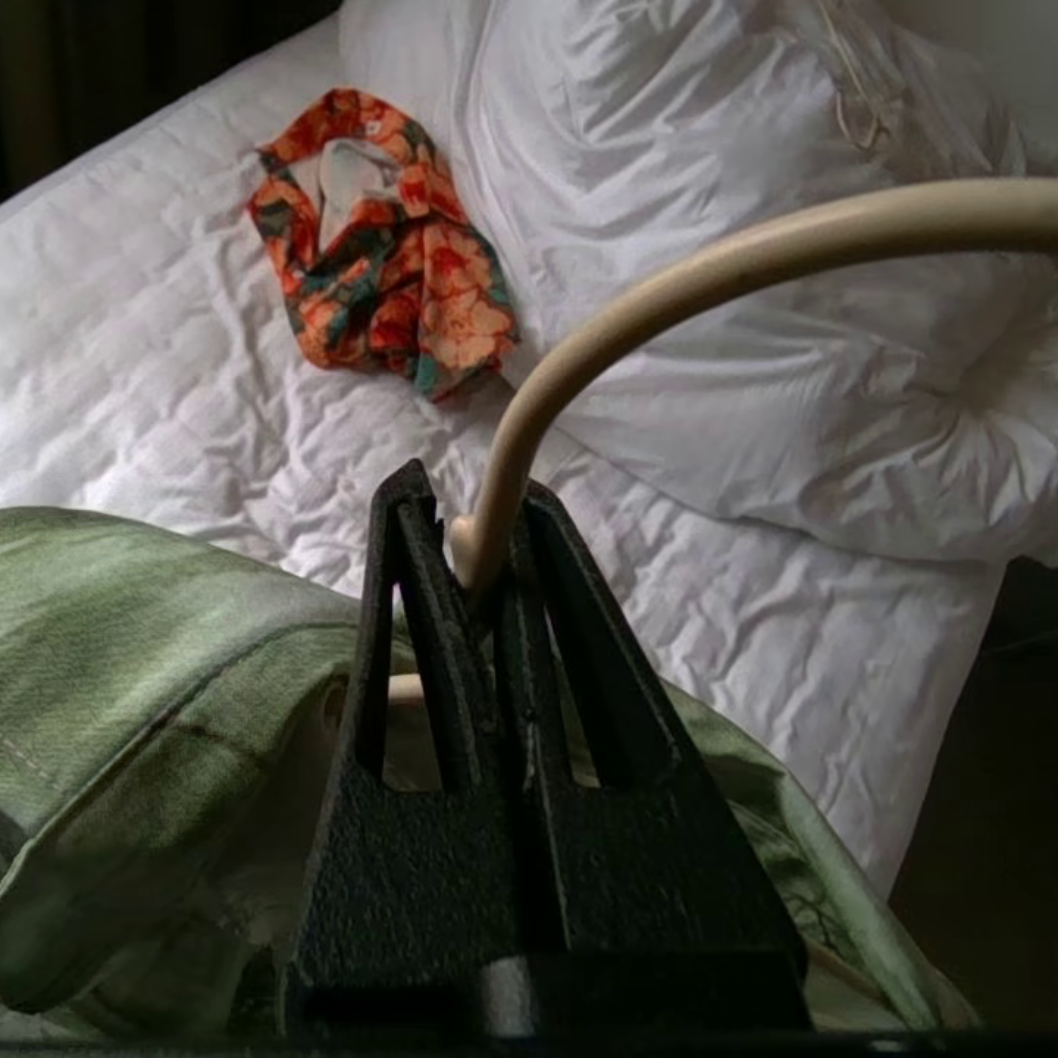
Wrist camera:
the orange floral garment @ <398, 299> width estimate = 226 millimetres.
